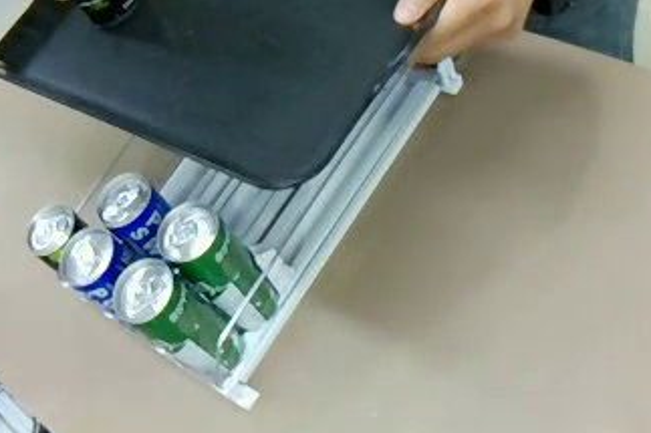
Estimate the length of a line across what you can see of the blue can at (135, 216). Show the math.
Actual size ≈ 4.7 cm
Edge pixels: (117, 235), (158, 193)
Size in the image = √((158 - 117)² + (235 - 193)²) = 59 px
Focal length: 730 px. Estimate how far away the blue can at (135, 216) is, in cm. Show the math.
Distance = focal length × actual size / size in the image = 730 × 4.7 / 59 = 58.2 cm
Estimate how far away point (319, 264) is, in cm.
65.1
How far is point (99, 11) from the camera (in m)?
0.560
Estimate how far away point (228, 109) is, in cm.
48.8
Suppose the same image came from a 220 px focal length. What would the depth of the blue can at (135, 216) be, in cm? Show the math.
Distance = focal length × actual size / size in the image = 220 × 4.7 / 59 = 17.5 cm
